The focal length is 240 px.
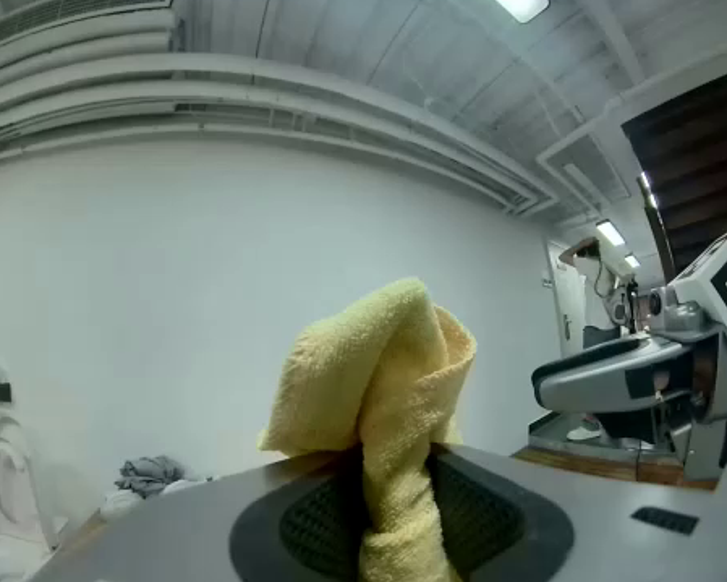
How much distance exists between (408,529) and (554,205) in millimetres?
3441

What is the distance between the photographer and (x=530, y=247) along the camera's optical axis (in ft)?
7.76

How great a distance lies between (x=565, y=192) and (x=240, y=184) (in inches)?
120.43

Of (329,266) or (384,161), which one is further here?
(384,161)

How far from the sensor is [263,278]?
4.224 ft

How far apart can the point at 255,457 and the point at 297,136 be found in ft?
6.06

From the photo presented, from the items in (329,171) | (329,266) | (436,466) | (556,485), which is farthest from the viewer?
(329,171)

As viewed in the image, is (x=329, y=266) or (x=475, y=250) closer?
(x=329, y=266)

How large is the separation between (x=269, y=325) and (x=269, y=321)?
0.02 meters

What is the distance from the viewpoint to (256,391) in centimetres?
112.7

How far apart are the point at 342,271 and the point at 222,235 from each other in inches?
27.30

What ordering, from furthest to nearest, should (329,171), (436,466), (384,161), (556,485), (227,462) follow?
(384,161) → (329,171) → (227,462) → (436,466) → (556,485)

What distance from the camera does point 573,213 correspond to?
96.07 inches

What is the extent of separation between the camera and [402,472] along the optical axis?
0.08m

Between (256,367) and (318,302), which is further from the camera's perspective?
(318,302)

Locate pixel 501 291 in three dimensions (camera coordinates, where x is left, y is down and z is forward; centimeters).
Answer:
(-122.1, -2.5, 198.0)

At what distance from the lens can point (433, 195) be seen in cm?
192.9

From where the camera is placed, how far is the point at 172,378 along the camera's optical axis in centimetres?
99.8

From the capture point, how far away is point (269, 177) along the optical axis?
1446mm

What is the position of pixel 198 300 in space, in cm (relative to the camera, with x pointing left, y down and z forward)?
(83.2, 2.9, 114.1)

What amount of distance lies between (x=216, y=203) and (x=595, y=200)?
3503mm

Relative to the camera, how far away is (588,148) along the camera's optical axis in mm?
1613

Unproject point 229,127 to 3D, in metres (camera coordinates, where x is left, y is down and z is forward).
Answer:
(0.825, -1.000, 1.305)
